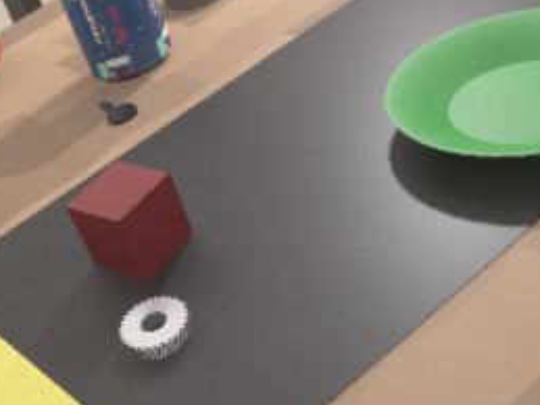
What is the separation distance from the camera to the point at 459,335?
1.171ft

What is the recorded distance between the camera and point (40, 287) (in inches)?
17.92

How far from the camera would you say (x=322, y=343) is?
0.37 metres

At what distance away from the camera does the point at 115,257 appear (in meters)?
0.44

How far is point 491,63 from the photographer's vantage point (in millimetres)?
506

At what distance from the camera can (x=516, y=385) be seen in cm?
33.1
